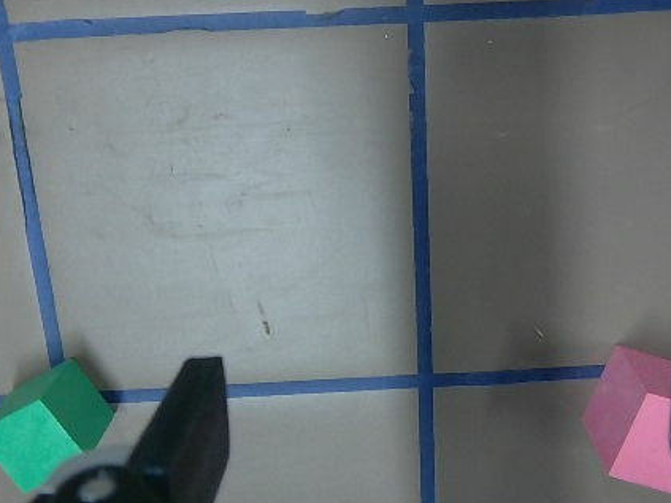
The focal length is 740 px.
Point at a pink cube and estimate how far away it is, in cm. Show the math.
Position in the image: (627, 418)
Endpoints: (620, 345), (644, 485)
Apparent size = √((644 − 620)² + (485 − 345)²) = 142 px
Actual size ≈ 8.5 cm
Depth = focal length × actual size / apparent size = 740 × 8.5 / 142 = 44.3 cm
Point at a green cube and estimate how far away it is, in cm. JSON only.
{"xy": [56, 414], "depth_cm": 44.5}
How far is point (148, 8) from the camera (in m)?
0.424
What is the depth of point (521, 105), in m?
0.445
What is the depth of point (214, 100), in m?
0.439
